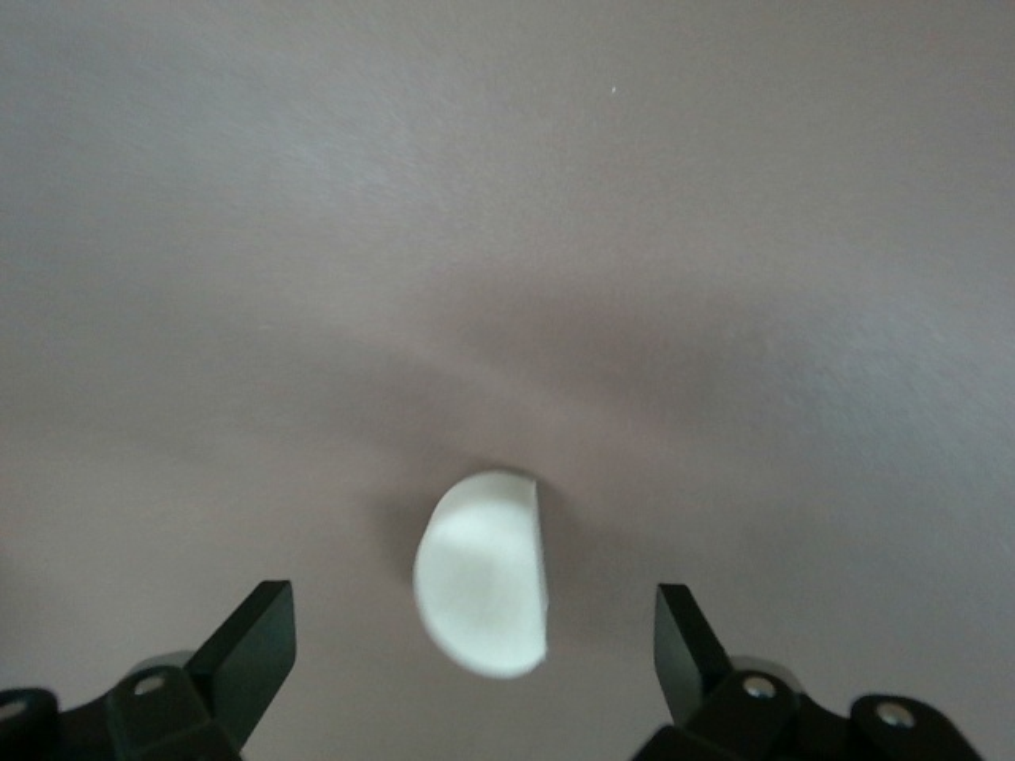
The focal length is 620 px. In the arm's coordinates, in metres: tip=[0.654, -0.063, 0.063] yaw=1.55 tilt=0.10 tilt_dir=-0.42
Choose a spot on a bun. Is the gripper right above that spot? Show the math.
Bun: pixel (484, 573)
Going straight down, the gripper lands at: (484, 563)
Gap right in the picture ≈ 0.000 m
Gap up in the picture ≈ -0.004 m
Picture right, in the arm's axes = (cos(yaw), sin(yaw)) = (cos(1.55), sin(1.55)) = (0.021, 1.000)
Picture up, in the arm's axes = (-sin(yaw), cos(yaw)) = (-1.000, 0.021)
Move = gap right × picture right + gap up × picture up = 0.000 × (0.021, 1.000) + (-0.004) × (-1.000, 0.021) = (0.004, 0.000) m
New position = tip + move = (0.654, -0.063) + (0.004, 0.000) = (0.658, -0.063) m
Distance to move = √(0.004² + 0.000²) = 0.004 m
Lined up (within 0.02 m)? 0.004 < 0.02, so yes
